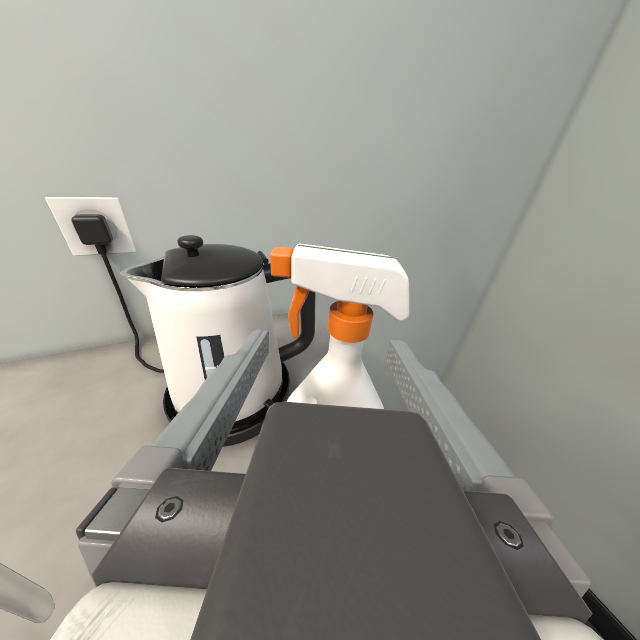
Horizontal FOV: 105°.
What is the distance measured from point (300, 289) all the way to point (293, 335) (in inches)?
1.58

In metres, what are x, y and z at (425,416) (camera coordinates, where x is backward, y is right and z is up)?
(-0.102, 0.044, -0.040)

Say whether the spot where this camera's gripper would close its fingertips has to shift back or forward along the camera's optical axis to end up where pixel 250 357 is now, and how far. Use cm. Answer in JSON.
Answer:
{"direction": "back", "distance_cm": 3.9}

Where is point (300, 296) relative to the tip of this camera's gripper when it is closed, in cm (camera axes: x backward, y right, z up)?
(-0.4, -1.9, 3.4)

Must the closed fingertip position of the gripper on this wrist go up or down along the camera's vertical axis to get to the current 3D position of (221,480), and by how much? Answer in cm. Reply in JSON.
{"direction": "down", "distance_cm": 1.8}

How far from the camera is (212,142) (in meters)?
0.38

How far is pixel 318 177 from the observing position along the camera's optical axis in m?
0.47

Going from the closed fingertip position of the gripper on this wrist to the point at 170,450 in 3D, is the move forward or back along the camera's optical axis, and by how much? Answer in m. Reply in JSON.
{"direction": "back", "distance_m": 0.098}

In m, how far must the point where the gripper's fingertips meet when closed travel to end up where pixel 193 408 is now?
0.10

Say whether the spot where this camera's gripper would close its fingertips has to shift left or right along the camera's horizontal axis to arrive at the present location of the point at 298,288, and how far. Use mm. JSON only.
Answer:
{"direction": "left", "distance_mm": 20}

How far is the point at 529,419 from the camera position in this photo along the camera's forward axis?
0.89 meters

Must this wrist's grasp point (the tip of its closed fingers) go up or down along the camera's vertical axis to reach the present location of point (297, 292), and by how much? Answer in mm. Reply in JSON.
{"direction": "up", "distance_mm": 37}

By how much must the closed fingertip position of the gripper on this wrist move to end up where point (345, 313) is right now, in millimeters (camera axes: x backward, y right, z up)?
(-6, 12, 23)

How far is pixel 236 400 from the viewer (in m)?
0.11

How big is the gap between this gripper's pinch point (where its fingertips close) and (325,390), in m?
0.06

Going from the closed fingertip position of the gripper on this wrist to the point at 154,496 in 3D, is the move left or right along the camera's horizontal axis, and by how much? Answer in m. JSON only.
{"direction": "left", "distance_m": 0.040}

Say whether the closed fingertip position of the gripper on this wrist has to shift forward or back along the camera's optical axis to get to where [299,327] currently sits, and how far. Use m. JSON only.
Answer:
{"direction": "forward", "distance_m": 0.024}

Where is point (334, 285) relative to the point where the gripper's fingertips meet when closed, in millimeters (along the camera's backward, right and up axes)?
(7, 4, 40)
